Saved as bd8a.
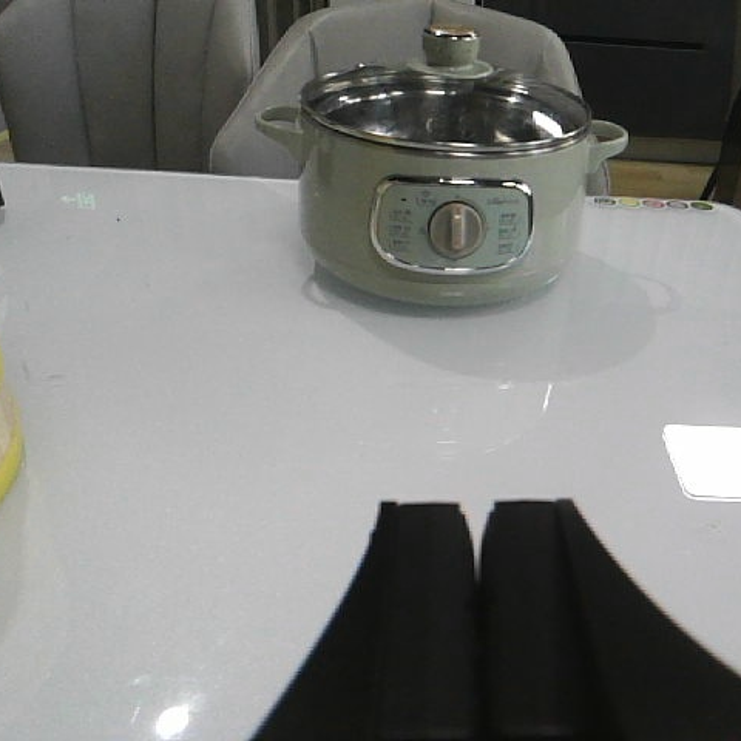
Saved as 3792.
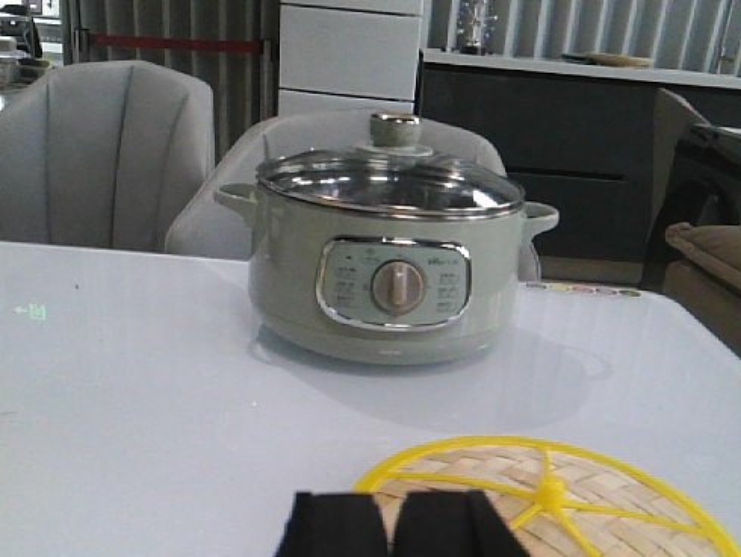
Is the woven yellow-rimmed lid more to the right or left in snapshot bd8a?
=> Left
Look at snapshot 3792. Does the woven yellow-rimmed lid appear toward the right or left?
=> Right
